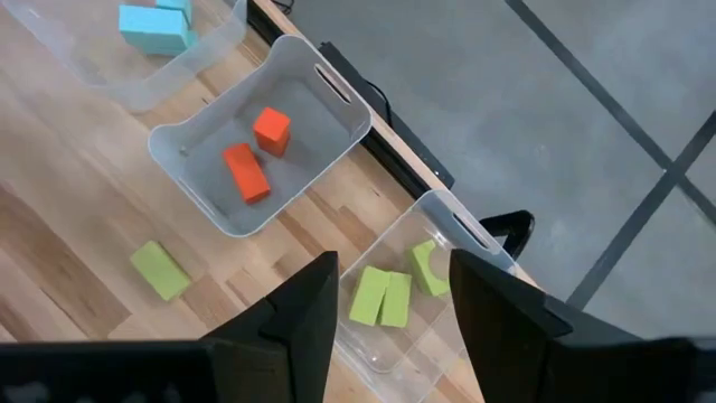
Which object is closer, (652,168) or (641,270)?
(641,270)

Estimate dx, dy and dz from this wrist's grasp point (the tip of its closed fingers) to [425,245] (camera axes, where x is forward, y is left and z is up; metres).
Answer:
(0.319, -0.060, -0.033)

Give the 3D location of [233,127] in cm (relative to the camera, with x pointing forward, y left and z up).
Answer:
(44.9, 16.4, 9.3)

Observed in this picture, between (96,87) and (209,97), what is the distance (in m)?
0.123

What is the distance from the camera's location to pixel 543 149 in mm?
1553

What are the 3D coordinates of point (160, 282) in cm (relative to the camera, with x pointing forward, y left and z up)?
(38.6, 22.0, -8.6)

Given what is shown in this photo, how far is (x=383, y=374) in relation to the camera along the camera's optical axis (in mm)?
429

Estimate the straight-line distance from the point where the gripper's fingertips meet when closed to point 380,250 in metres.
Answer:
0.344

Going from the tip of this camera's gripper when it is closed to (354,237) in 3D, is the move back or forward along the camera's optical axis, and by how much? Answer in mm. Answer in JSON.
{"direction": "forward", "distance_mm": 340}

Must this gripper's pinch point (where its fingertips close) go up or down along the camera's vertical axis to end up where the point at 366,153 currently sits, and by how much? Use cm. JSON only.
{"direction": "up", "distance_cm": 8.1}

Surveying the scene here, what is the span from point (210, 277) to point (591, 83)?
187.2cm

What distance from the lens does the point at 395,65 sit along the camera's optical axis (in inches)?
58.89

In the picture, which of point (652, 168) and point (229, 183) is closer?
point (229, 183)

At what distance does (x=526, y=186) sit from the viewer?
150.0cm

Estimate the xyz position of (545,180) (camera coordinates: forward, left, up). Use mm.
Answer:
(1522, -757, 90)

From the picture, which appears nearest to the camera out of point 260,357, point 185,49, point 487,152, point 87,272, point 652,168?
point 260,357

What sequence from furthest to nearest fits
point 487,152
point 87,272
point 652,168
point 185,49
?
point 652,168, point 487,152, point 185,49, point 87,272

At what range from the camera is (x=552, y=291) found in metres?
1.426

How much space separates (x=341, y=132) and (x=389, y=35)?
1.226 metres

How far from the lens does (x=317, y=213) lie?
44.6 centimetres

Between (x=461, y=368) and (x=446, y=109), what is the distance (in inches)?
48.30

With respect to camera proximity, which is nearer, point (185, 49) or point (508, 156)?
point (185, 49)

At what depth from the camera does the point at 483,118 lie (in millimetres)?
1526

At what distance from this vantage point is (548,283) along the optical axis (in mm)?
1430

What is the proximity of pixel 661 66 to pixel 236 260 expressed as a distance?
223.3cm

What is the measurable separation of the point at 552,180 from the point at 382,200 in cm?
131.7

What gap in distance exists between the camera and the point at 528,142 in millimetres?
1544
